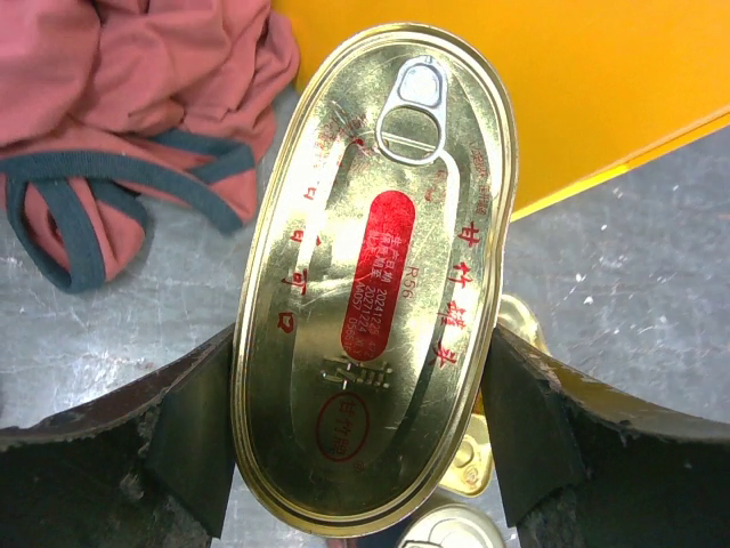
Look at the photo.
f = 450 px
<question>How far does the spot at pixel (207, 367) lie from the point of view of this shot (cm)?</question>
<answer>10.5 cm</answer>
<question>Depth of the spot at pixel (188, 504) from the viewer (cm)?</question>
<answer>9.3 cm</answer>
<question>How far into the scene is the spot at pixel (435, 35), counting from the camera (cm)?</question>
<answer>12.9 cm</answer>
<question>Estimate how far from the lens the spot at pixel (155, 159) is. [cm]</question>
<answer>28.5 cm</answer>
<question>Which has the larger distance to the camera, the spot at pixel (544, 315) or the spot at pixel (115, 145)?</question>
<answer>The spot at pixel (544, 315)</answer>
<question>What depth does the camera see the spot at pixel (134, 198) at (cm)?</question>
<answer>30.3 cm</answer>
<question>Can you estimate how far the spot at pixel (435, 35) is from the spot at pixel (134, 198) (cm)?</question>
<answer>25.2 cm</answer>
